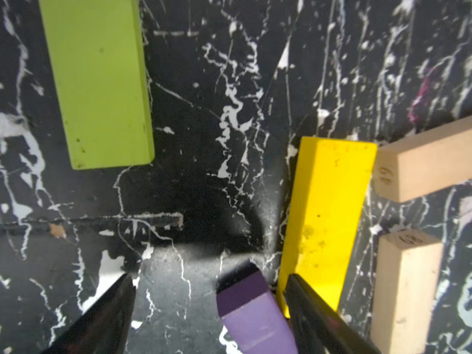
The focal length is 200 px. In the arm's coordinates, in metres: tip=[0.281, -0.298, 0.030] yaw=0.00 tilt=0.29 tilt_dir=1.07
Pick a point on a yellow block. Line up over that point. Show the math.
Yellow block: pixel (333, 171)
Going straight down, the gripper lands at: (209, 264)
Error right in the image ≈ 0.054 m
Error up in the image ≈ 0.052 m
Image right, in the arm's axes = (cos(yaw), sin(yaw)) = (cos(0.00), sin(0.00)) = (1.000, 0.000)
Image up, in the arm's axes = (-sin(yaw), cos(yaw)) = (0.000, 1.000)
Move = error right × image right + error up × image up = 0.054 × (1.000, 0.000) + 0.052 × (0.000, 1.000) = (0.054, 0.052) m
New position = tip + move = (0.281, -0.298) + (0.054, 0.052) = (0.335, -0.246) m
Length of the move = √(0.054² + 0.052²) = 0.075 m
Lined up to begin with (within 0.02 m)? 0.075 ≥ 0.02, so no
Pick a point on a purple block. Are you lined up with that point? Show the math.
Purple block: pixel (251, 315)
Going straight down, the gripper lands at: (209, 264)
Error right in the image ≈ 0.020 m
Error up in the image ≈ -0.019 m
Image right, in the arm's axes = (cos(yaw), sin(yaw)) = (cos(0.00), sin(0.00)) = (1.000, 0.000)
Image up, in the arm's axes = (-sin(yaw), cos(yaw)) = (0.000, 1.000)
Move = error right × image right + error up × image up = 0.020 × (1.000, 0.000) + (-0.019) × (0.000, 1.000) = (0.020, -0.019) m
New position = tip + move = (0.281, -0.298) + (0.020, -0.019) = (0.301, -0.317) m
Length of the move = √(0.020² + (-0.019)²) = 0.028 m
Lined up (within 0.02 m)? 0.028 ≥ 0.02, so no
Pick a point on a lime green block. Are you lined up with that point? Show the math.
Lime green block: pixel (93, 34)
Going straight down, the gripper lands at: (209, 264)
Error right in the image ≈ -0.041 m
Error up in the image ≈ 0.100 m
Image right, in the arm's axes = (cos(yaw), sin(yaw)) = (cos(0.00), sin(0.00)) = (1.000, 0.000)
Image up, in the arm's axes = (-sin(yaw), cos(yaw)) = (0.000, 1.000)
Move = error right × image right + error up × image up = -0.041 × (1.000, 0.000) + 0.100 × (0.000, 1.000) = (-0.041, 0.100) m
New position = tip + move = (0.281, -0.298) + (-0.041, 0.100) = (0.240, -0.198) m
Length of the move = √((-0.041)² + 0.100²) = 0.108 m
Lined up (within 0.02 m)? 0.108 ≥ 0.02, so no
